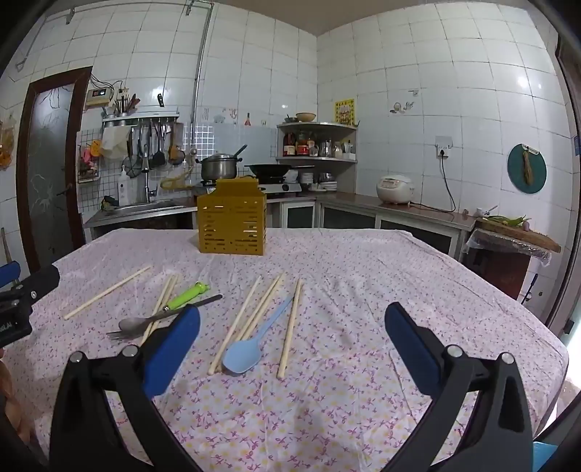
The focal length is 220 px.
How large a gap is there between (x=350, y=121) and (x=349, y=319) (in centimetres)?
211.5

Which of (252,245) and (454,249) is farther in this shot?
(454,249)

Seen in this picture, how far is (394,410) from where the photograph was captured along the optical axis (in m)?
0.14

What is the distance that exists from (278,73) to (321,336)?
2346mm

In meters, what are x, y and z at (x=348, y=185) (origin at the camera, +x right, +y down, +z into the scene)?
(0.559, -0.509, 2.081)

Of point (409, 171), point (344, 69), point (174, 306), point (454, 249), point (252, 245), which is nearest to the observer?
point (174, 306)

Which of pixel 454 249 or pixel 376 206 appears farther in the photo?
pixel 376 206

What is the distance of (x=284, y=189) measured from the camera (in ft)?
5.07

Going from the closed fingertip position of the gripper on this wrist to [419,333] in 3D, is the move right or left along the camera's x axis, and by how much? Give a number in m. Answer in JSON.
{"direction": "right", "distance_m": 0.051}

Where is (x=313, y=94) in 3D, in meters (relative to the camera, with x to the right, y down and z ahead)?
(0.251, -1.596, 2.117)

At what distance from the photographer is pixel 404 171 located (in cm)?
161.9

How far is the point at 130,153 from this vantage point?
1.21 metres

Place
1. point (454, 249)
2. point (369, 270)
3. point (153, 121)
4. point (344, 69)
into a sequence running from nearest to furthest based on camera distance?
point (369, 270), point (454, 249), point (153, 121), point (344, 69)

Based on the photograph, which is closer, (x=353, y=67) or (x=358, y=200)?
(x=358, y=200)

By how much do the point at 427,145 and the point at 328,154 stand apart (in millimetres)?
880

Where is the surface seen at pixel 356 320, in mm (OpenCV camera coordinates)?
(88, 110, 278)

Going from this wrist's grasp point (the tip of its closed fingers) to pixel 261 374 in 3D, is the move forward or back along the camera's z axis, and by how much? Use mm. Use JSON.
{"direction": "forward", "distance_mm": 57}

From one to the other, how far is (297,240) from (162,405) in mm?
502

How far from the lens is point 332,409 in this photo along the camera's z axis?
5.81 inches

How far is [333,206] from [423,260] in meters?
1.11

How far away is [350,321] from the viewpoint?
10.85 inches

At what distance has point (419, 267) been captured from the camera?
443mm

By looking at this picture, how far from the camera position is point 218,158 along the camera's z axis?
1307mm

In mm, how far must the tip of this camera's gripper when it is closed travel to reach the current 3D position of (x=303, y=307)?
189

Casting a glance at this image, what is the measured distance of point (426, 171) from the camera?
57.65 inches

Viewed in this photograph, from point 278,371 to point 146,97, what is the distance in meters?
1.86

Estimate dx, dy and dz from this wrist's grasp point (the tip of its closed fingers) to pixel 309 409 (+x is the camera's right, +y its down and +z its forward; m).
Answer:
(0.015, 0.109, 0.019)
